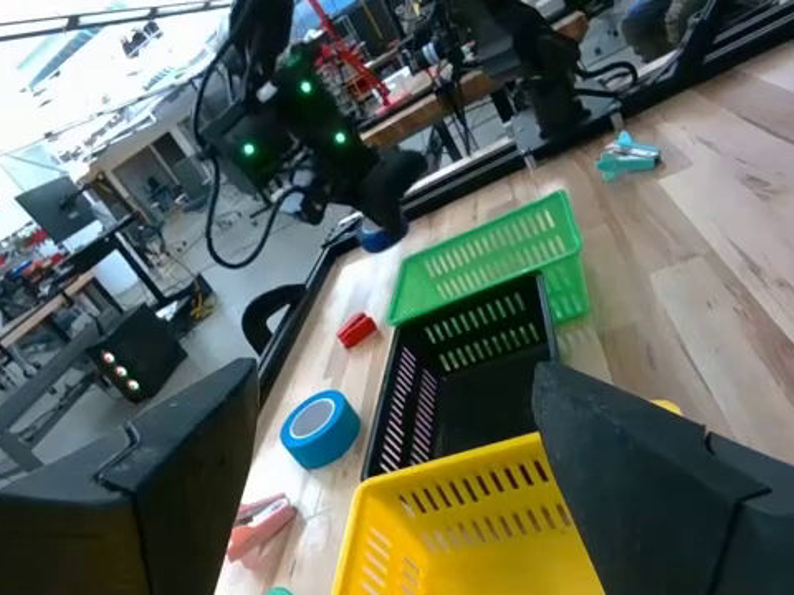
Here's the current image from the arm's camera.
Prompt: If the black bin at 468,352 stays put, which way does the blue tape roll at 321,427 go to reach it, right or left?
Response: right

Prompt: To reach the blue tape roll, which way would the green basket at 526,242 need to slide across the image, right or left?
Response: left

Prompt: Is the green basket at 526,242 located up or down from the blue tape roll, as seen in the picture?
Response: up

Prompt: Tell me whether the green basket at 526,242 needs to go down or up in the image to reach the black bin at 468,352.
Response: down

